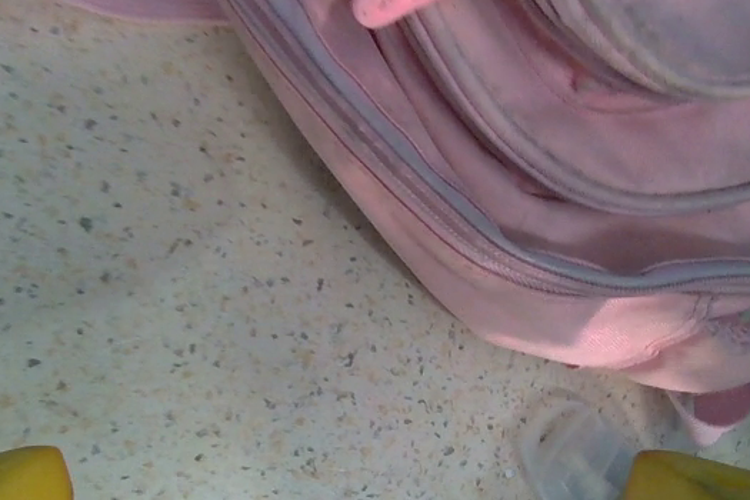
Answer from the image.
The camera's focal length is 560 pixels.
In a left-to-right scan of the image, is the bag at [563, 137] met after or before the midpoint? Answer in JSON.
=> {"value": "after"}
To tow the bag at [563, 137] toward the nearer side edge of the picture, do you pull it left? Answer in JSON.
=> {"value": "no"}
